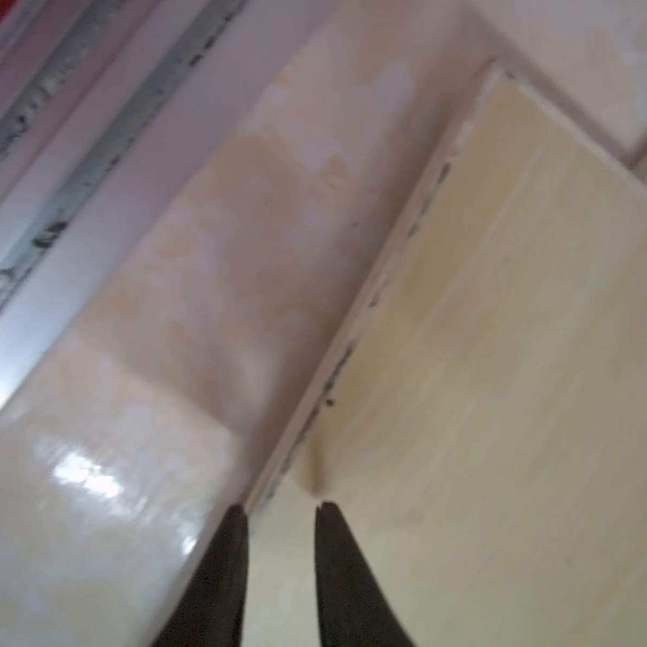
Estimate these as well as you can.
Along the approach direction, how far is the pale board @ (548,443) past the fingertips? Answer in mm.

22 millimetres

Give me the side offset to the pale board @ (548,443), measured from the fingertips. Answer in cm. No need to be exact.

right by 8 centimetres

